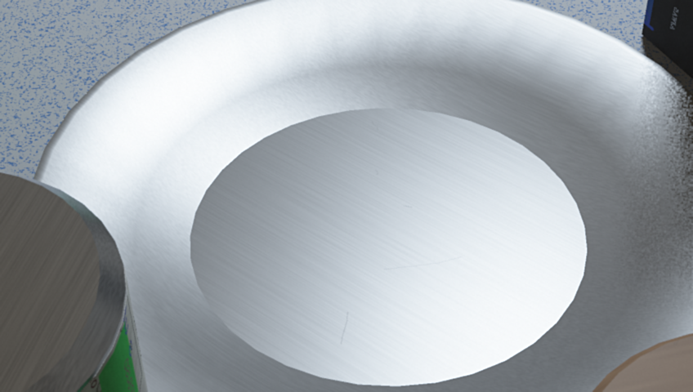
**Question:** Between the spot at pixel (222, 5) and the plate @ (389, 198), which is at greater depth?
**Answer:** That would be the spot at pixel (222, 5).

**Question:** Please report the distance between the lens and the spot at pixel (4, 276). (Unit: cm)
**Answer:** It's 22.3 cm away.

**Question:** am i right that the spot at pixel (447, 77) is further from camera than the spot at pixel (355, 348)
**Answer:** Yes

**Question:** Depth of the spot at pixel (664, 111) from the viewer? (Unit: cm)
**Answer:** 39.6 cm, roughly.

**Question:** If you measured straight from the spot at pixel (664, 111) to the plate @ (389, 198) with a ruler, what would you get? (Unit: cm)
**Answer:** Around 9.1 cm.

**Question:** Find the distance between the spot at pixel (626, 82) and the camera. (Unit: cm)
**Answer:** 40.8 cm or so.

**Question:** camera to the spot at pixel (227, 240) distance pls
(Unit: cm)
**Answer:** The camera is 38.0 cm from the spot at pixel (227, 240).

